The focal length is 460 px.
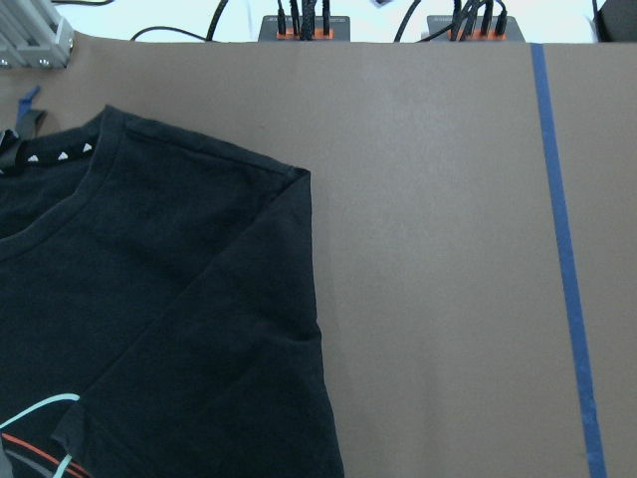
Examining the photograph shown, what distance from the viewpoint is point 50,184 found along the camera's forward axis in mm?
338

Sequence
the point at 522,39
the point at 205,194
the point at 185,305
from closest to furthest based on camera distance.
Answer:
the point at 185,305 < the point at 205,194 < the point at 522,39

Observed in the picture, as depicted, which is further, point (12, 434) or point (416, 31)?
point (416, 31)

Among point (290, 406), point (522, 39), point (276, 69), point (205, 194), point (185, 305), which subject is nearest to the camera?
point (290, 406)

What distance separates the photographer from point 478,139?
1.134ft

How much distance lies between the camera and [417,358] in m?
0.296

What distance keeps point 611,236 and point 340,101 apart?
0.715 feet

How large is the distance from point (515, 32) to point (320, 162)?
0.905 ft

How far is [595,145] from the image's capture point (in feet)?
1.123

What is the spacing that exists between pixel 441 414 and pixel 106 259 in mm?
244

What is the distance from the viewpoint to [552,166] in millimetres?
337

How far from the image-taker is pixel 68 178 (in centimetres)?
34.0

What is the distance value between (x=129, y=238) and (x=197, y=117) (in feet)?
0.351

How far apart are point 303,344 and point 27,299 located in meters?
0.190

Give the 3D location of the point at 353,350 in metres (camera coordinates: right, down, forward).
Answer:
(0.022, 0.073, 0.301)

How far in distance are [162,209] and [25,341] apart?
0.123 meters

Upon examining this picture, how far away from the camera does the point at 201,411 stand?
0.288 m

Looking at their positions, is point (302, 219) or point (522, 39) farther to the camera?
point (522, 39)

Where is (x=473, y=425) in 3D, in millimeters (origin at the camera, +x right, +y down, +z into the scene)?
(94, 116, 283)

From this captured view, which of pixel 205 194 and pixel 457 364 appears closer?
pixel 457 364

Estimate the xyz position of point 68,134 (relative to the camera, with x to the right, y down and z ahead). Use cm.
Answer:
(-19.0, -7.7, 34.6)

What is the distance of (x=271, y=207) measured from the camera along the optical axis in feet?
1.069

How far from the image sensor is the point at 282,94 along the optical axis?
1.186ft
